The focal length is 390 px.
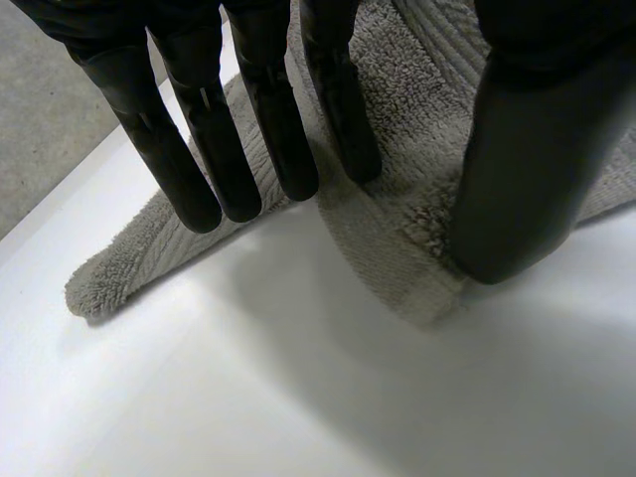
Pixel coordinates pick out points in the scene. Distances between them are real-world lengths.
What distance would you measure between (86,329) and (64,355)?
0.02 m

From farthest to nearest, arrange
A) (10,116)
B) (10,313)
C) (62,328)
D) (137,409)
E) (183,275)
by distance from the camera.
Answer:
(10,116) > (10,313) > (62,328) > (183,275) > (137,409)

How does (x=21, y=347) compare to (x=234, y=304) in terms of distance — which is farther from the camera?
(x=21, y=347)

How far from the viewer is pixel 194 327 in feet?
0.54

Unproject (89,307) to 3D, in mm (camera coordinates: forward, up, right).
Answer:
(205, -35, -121)

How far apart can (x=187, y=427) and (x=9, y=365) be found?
18.4cm

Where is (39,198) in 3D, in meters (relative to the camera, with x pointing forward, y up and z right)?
(0.565, 0.064, -0.409)

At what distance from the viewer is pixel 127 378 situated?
0.17m

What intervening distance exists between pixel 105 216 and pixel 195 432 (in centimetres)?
25.6

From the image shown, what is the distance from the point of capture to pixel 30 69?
0.53 m

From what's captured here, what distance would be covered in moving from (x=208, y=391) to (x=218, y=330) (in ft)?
0.08

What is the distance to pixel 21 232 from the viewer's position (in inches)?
19.28

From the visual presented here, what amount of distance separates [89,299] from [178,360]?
8.4 centimetres

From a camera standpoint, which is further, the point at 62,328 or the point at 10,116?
the point at 10,116

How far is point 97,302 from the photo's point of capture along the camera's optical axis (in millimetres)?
204

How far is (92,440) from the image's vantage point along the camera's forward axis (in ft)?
0.50

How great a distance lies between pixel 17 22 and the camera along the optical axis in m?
0.51

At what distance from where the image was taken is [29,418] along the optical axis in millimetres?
188

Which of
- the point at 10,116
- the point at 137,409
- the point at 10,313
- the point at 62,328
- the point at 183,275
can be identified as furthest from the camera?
the point at 10,116

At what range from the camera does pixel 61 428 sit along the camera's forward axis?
0.17m

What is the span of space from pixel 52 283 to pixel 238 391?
0.24 m

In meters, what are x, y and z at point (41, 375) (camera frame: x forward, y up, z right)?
(0.209, -0.072, -0.150)

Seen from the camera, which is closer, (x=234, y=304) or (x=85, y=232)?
(x=234, y=304)
